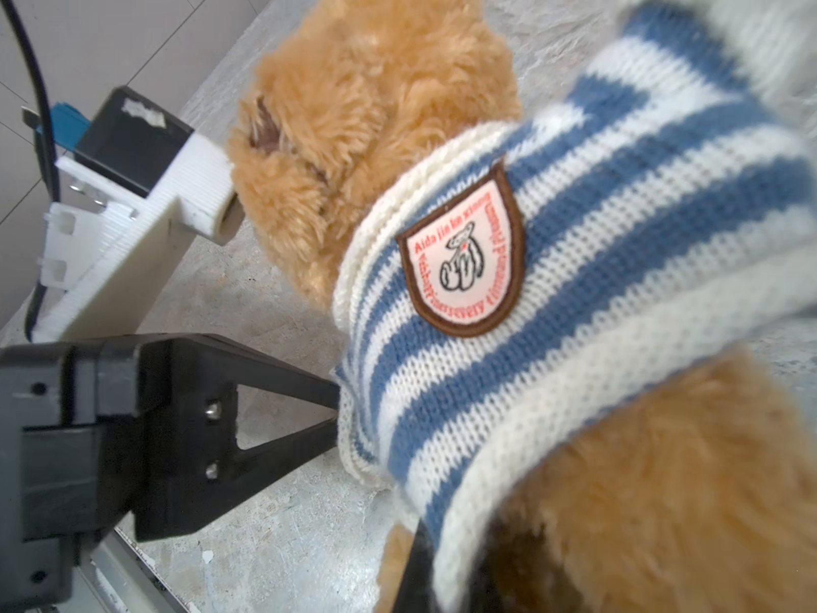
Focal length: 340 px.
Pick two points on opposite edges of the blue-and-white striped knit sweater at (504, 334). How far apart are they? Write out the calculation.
True size ≈ 16.9 cm
Opposite edges: (343, 457), (782, 125)
Size in the image = sqrt((782 - 343)^2 + (457 - 125)^2) = 550 px
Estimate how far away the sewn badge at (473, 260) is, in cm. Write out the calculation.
True size ≈ 2.9 cm
Opposite edges: (414, 305), (522, 225)
Size in the image = sqrt((522 - 414)^2 + (305 - 225)^2) = 134 px
Depth = focal length * true size / size in the image = 340 * 2.9 / 134 = 7.4 cm
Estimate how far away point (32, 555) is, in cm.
9.7
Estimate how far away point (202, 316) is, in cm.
29.8
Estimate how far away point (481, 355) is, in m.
0.070
